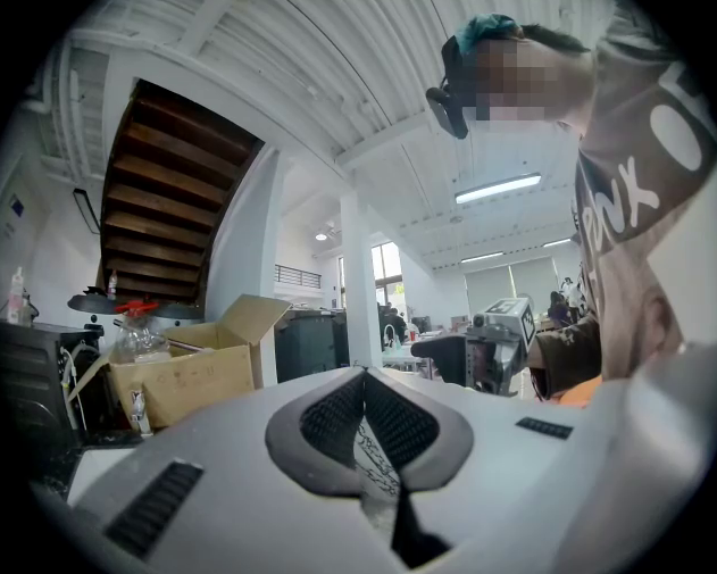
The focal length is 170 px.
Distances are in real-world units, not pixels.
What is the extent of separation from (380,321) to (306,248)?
3680 millimetres

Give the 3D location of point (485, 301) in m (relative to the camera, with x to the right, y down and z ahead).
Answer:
(4.090, 0.485, 4.761)

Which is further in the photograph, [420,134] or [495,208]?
[495,208]

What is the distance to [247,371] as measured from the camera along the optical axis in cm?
61.2

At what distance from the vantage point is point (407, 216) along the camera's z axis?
292.9 centimetres

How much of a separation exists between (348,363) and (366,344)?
353 mm

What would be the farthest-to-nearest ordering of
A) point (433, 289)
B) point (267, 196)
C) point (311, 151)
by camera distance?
point (433, 289) → point (311, 151) → point (267, 196)

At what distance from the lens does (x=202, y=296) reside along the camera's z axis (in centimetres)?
197.0

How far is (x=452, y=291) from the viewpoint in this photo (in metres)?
5.13

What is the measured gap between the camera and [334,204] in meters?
3.25

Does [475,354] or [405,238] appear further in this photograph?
[405,238]

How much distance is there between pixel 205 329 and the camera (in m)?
0.86

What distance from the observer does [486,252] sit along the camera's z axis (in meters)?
4.03

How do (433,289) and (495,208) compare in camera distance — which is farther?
(433,289)

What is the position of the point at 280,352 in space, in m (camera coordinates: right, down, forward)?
(-0.587, 0.494, 1.178)

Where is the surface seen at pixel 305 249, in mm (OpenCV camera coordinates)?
(-1594, -1119, 4932)

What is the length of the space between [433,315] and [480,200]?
3.85 meters

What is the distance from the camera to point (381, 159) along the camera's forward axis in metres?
1.71

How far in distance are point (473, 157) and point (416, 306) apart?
4.69 metres

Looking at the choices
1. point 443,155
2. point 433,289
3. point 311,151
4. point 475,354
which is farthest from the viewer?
point 433,289

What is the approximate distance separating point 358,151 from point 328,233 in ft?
8.45

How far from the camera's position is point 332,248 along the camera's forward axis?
4642mm

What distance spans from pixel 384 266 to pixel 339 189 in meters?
3.78
